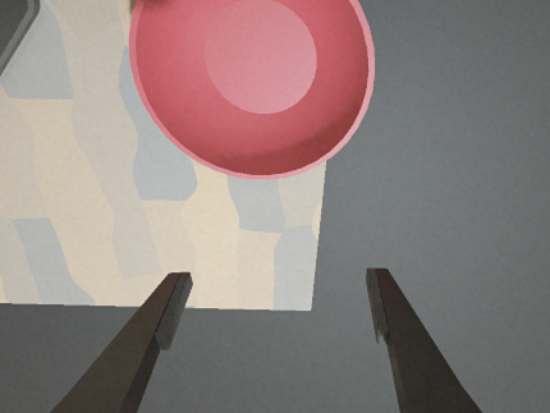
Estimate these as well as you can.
**how far left or right do the fingers have to go to be in line with the bowl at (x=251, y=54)**
2.3 cm to the left.

**Based on the hand-eye camera, up or down to aim at the bowl?**
Up.

**In the direction the gripper is pointing, how far off is the bowl?**
Approximately 13.6 cm.

